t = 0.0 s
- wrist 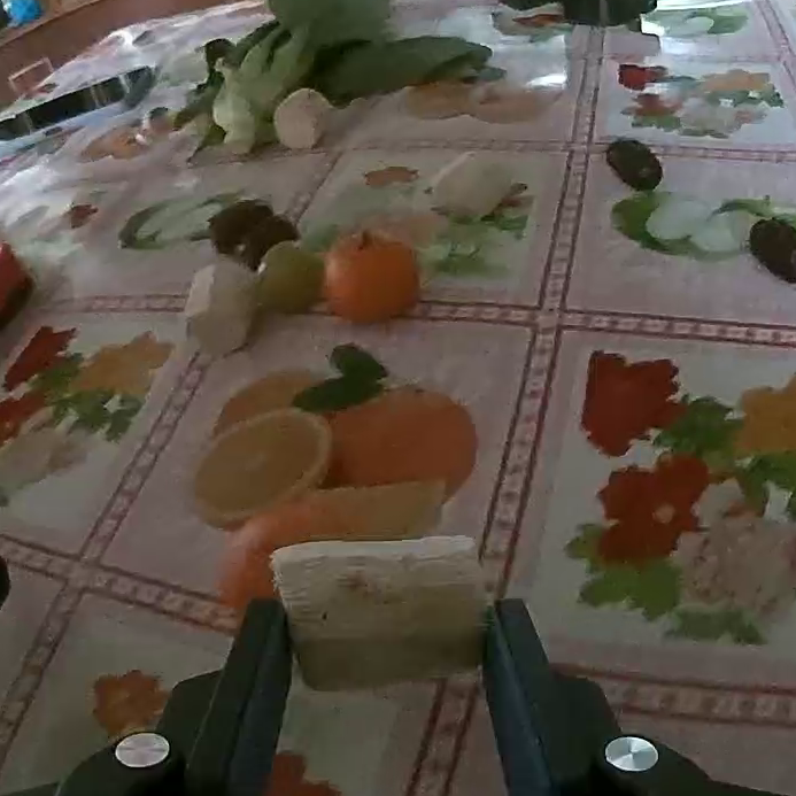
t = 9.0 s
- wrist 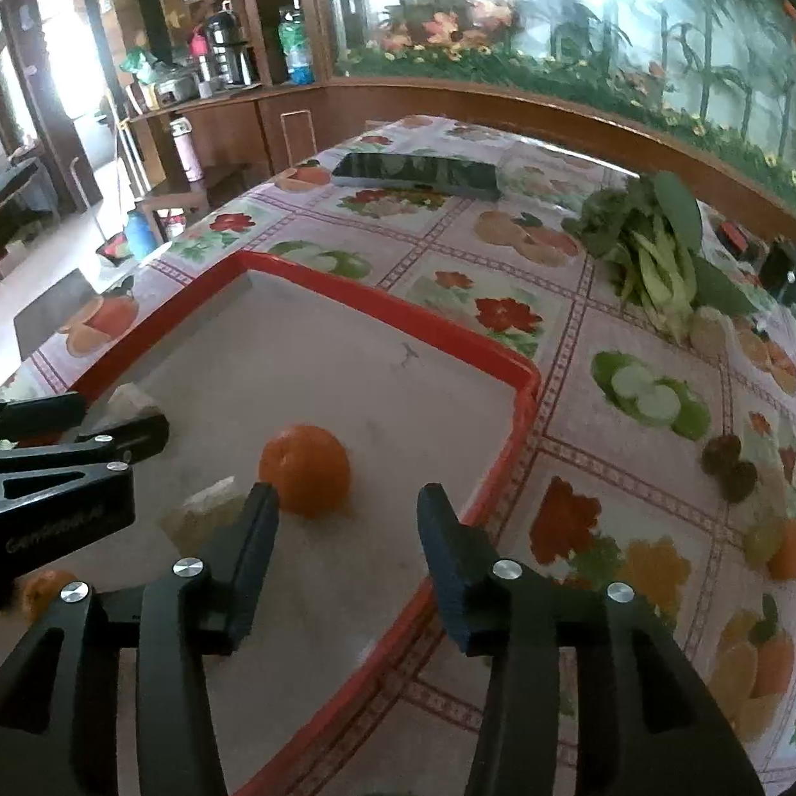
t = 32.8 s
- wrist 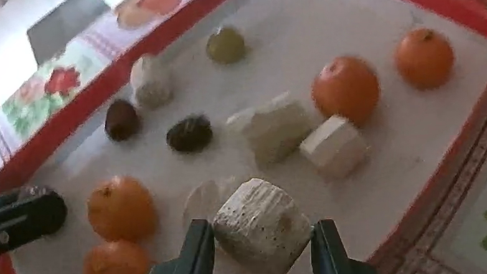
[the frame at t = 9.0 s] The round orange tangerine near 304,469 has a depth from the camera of 14.2 centimetres.
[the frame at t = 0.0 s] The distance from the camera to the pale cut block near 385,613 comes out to 11.5 centimetres.
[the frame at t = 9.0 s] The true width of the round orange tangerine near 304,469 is 3.7 centimetres.
